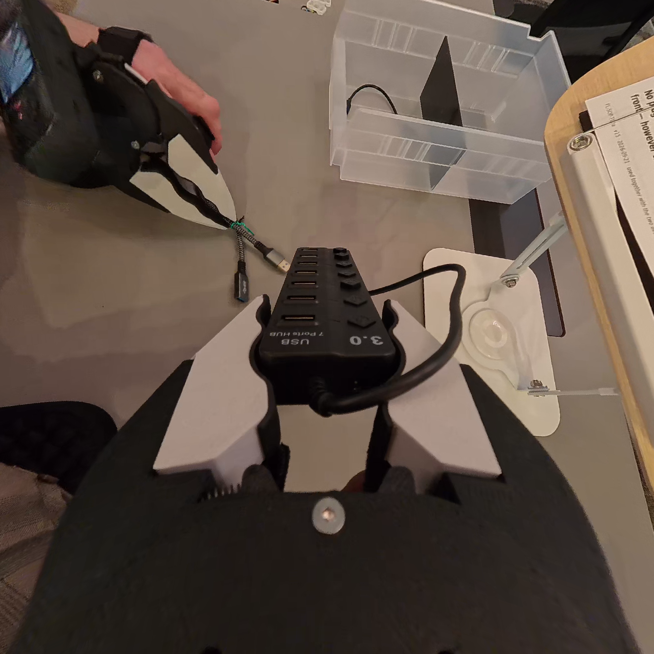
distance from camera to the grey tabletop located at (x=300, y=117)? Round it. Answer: approx. 39 centimeters
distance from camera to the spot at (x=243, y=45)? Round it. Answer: approx. 41 centimeters
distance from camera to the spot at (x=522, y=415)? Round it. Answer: approx. 32 centimeters
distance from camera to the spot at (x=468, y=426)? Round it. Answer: approx. 7 centimeters
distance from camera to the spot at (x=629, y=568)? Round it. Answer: approx. 29 centimeters
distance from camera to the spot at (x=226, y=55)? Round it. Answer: approx. 40 centimeters
